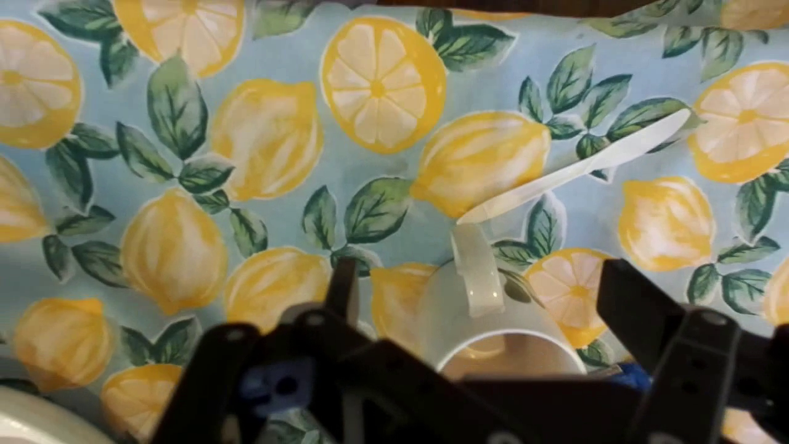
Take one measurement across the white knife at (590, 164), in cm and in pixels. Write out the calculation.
Actual size ~ 14.6 cm
Opposite edges: (467, 222), (685, 121)
Size in the image = sqrt((685 - 467)**2 + (222 - 121)**2) = 240 px
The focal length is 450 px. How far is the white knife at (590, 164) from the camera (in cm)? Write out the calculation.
Distance from the camera = focal length * actual size / size in the image = 450 * 14.6 / 240 = 27.4 cm
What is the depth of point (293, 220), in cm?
30.0
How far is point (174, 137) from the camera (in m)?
0.284
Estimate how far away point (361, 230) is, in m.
0.303
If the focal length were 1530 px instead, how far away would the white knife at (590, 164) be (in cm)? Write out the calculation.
Distance from the camera = focal length * actual size / size in the image = 1530 * 14.6 / 240 = 93.1 cm
